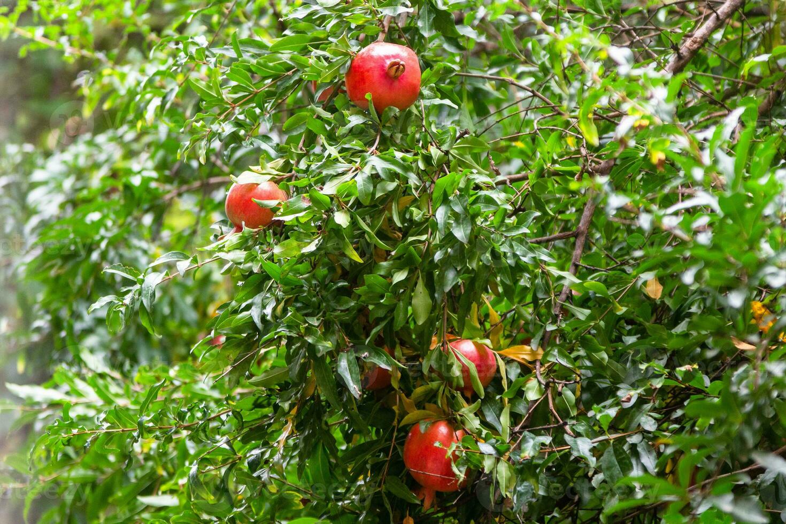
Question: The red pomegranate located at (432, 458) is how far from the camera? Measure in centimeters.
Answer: 126.4 centimeters.

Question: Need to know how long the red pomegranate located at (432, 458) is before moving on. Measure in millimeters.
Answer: 103 millimeters.

